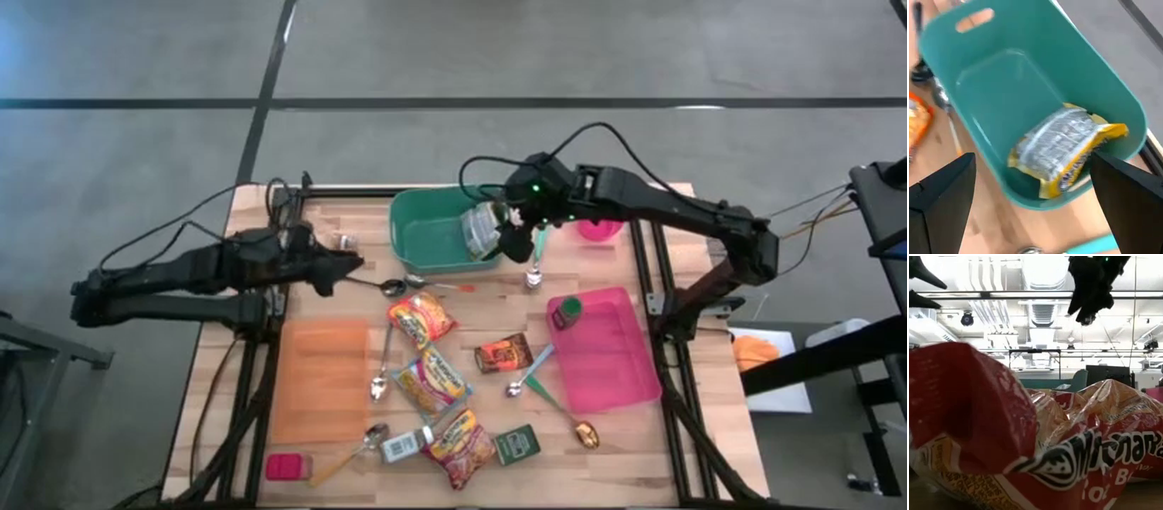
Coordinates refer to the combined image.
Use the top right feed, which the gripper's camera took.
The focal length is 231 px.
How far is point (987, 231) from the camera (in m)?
0.322
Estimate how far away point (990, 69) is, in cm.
40.7
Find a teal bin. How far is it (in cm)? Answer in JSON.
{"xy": [1003, 77], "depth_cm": 40.3}
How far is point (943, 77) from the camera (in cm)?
32.7
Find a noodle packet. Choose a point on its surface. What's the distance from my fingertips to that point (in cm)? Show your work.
Where the fingertips would meet: at (1038, 164), depth ≈ 10.9 cm
Noodle packet: at (1063, 147), depth ≈ 28.7 cm
Forward = object depth − fingertip depth = 28.7 − 10.9 = 17.8 cm
Right of the fingertips ≈ 4.8 cm
Down from the fingertips ≈ 1.0 cm
Straight-line distance = √(forward² + right² + down²) = √(17.8² + 4.8² + 1.0²) = 18.5 cm
